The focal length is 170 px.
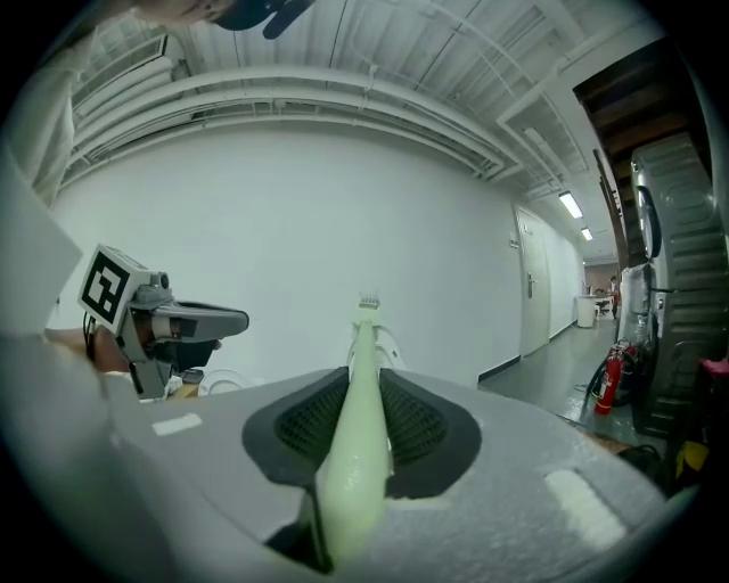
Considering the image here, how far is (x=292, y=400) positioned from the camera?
0.063 meters

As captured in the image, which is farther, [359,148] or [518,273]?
[518,273]

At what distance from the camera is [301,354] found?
37.12 inches

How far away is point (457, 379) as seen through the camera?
1264mm

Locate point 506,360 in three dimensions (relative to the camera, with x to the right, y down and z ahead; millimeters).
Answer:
(1549, 803, 1479)

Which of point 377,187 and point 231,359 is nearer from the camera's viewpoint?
point 231,359

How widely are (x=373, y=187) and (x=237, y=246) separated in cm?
97.4

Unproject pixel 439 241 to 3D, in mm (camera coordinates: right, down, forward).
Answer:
(585, -351, 1259)

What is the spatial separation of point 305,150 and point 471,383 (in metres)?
2.340

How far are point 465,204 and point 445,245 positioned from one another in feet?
1.752

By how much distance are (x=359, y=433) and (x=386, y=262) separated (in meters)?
1.089

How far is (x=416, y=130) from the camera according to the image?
1.107 m

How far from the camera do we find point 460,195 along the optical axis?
4.497 ft

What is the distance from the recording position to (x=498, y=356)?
1433 millimetres

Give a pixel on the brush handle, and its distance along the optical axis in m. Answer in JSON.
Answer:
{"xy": [358, 428], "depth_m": 0.074}

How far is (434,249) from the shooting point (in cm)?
124.2

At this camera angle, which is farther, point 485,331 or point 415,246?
point 485,331

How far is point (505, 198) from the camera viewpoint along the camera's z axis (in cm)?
159.5
